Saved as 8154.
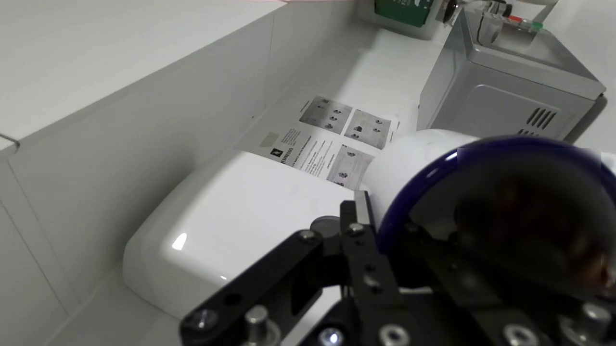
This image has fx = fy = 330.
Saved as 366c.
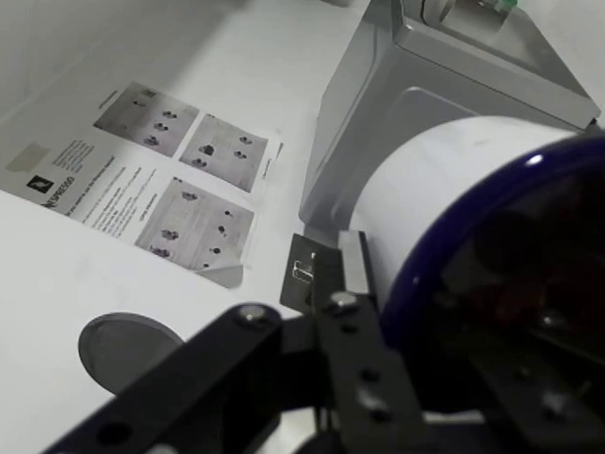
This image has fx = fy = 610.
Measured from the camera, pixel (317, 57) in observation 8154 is 1250 mm away.
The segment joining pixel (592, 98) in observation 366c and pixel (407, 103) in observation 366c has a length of 231 mm.
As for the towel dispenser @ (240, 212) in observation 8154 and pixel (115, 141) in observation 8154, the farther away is the towel dispenser @ (240, 212) in observation 8154.
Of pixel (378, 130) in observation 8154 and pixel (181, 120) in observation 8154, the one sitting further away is pixel (378, 130) in observation 8154.
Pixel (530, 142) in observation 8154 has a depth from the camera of 119 mm.
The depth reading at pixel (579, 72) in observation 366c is 818 mm.
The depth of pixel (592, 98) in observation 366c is 755 mm.
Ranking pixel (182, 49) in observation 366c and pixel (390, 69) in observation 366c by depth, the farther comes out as pixel (182, 49) in observation 366c.
